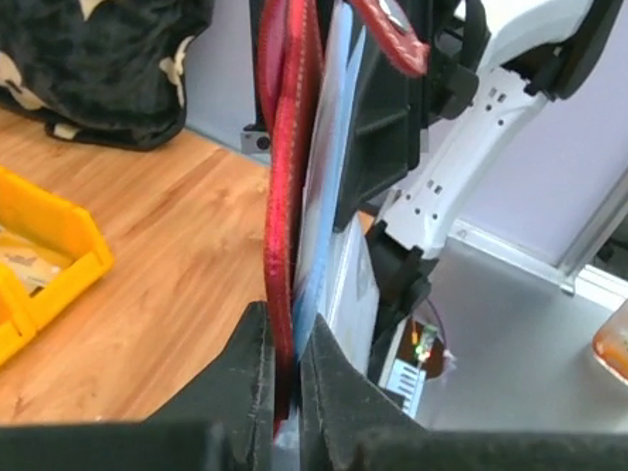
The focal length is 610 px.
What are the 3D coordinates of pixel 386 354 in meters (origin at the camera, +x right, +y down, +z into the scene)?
(0.083, 0.138, 0.712)

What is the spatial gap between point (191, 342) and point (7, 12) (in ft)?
1.521

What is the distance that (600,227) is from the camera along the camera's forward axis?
87.8 cm

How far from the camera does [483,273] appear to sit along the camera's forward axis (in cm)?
89.0

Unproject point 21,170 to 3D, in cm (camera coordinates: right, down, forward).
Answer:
(-37.7, -8.4, 77.2)

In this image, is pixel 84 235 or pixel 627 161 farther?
pixel 627 161

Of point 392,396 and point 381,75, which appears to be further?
point 392,396

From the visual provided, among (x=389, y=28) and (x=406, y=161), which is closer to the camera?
(x=389, y=28)

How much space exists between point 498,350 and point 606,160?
30.1cm

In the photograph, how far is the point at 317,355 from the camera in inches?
4.27

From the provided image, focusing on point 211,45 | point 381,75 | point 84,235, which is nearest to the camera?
point 381,75

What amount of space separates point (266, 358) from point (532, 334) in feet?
2.560

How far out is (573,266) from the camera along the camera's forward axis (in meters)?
0.928

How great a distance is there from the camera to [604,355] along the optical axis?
0.795m

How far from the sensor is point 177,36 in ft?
2.701

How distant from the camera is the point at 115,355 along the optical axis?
60.8 centimetres

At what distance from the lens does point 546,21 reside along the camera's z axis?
18.47 inches

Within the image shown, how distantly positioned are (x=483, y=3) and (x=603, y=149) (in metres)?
0.526

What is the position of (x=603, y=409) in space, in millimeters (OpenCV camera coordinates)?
(353, 213, 753)

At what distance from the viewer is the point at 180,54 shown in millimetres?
819

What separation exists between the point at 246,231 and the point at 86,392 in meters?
0.311

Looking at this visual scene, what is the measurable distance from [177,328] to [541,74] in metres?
0.440

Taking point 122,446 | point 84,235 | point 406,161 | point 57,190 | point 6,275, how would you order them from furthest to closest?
point 57,190
point 84,235
point 6,275
point 406,161
point 122,446
